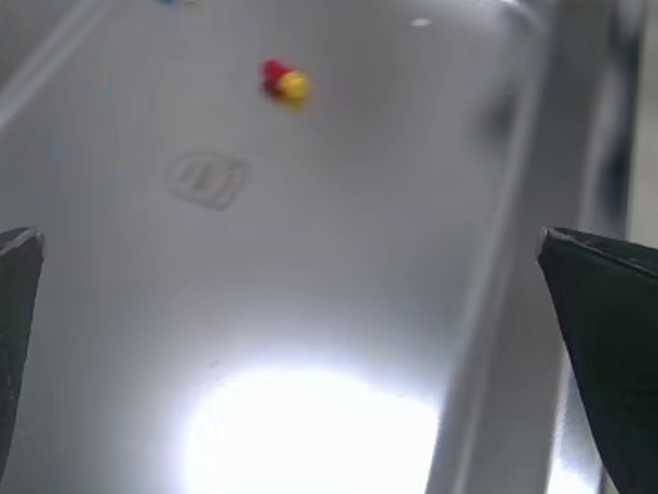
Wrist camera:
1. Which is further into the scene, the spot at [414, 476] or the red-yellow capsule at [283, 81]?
red-yellow capsule at [283, 81]
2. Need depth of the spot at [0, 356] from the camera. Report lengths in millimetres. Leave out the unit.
79
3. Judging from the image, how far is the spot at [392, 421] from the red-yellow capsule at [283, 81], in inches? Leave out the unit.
4.6
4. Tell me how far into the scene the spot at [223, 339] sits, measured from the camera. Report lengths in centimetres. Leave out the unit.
18.7
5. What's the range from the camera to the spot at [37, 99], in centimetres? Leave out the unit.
23.1
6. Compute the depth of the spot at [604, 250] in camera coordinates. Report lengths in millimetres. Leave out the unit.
94
